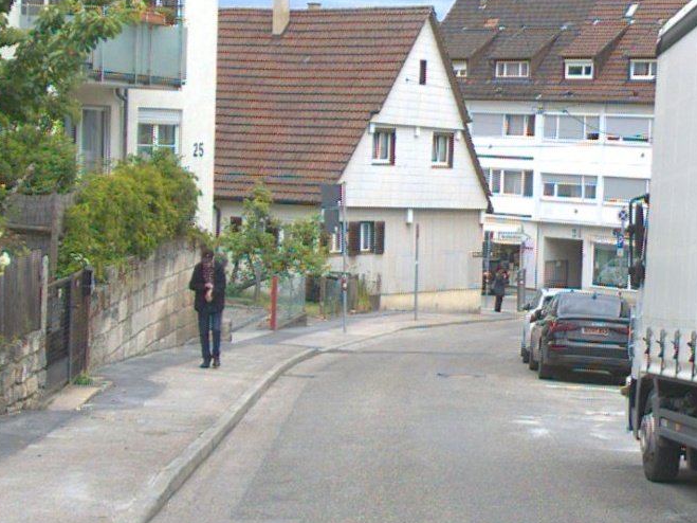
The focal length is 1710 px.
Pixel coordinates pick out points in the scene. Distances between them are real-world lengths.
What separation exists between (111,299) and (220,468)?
9.92m

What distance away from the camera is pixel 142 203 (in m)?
26.3

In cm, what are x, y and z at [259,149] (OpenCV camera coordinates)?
(-300, -366, 5943)

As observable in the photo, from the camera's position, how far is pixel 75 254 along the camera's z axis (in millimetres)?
22781

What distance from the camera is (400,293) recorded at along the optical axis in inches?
2353

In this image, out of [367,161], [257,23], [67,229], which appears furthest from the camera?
[257,23]

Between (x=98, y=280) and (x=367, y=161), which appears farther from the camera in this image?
(x=367, y=161)

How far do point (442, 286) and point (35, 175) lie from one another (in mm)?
43142

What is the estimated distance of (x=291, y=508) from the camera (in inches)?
469

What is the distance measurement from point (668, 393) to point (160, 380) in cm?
1013

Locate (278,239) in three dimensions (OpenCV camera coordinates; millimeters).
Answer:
(-2108, -635, 53317)

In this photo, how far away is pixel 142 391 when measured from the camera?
2085 cm

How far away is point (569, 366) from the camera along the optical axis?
2833 cm

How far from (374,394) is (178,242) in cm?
770

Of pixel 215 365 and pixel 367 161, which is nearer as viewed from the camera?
pixel 215 365

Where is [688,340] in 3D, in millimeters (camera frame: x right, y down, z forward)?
(2362, 522, 11749)

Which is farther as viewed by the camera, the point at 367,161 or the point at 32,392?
the point at 367,161

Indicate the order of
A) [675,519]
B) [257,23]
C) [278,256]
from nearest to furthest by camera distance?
1. [675,519]
2. [278,256]
3. [257,23]

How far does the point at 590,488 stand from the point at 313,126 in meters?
46.3

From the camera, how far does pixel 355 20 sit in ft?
200

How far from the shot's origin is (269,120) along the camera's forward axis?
60.1 metres

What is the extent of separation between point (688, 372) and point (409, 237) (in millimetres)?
48129

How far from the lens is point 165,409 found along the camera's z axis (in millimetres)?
18423
